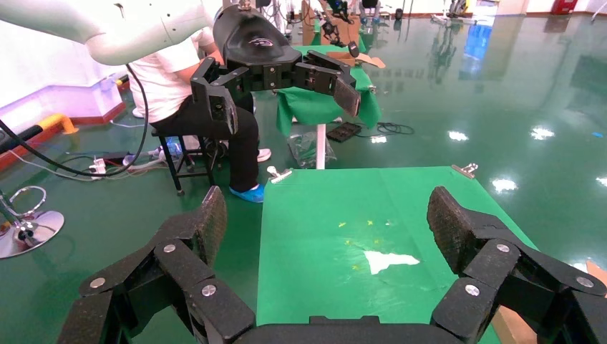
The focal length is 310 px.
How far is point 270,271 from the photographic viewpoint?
644 millimetres

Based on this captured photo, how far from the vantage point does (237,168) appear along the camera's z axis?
192.7 cm

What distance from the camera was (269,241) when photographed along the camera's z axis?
28.10 inches
